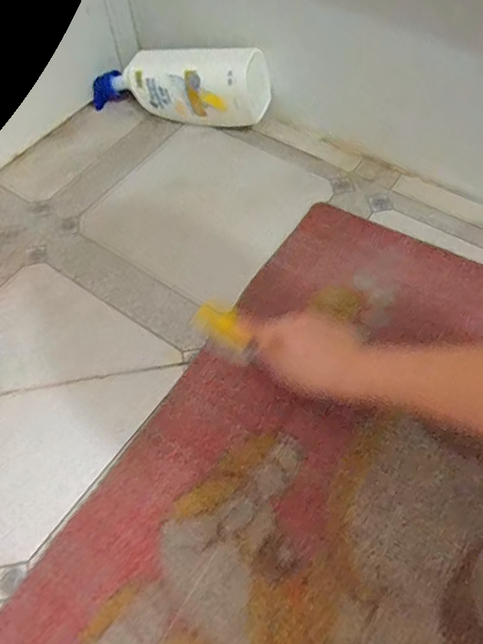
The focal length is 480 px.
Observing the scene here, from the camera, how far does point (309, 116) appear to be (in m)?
0.673

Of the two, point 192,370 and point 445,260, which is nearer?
point 192,370

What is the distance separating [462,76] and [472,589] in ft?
1.594

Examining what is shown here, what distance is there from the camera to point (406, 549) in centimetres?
40.1

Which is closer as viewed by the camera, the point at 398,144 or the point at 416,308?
the point at 416,308

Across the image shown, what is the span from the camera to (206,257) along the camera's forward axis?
57.1cm

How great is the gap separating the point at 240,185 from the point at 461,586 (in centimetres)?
48.7

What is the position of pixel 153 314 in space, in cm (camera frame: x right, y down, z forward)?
(-9.7, -0.8, 53.5)

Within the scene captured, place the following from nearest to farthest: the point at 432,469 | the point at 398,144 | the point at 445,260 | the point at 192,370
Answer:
the point at 432,469 → the point at 192,370 → the point at 445,260 → the point at 398,144

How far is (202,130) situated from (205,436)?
43.6 cm

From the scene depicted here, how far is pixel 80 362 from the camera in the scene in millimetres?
510

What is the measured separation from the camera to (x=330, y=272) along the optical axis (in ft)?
1.810

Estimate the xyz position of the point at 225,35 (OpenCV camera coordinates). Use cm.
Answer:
(-2.2, -40.3, 67.9)

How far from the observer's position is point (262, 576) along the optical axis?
0.396m

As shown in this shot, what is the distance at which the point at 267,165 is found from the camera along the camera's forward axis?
0.646 m

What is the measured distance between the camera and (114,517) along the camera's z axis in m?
0.424

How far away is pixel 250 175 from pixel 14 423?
406 millimetres

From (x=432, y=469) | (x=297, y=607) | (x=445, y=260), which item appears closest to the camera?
(x=297, y=607)

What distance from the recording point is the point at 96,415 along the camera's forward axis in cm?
47.3

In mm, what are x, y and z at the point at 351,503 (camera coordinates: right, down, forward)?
(96, 157, 420)

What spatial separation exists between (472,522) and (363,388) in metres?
0.151

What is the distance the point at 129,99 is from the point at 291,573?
2.166 ft

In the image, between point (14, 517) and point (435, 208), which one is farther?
point (435, 208)
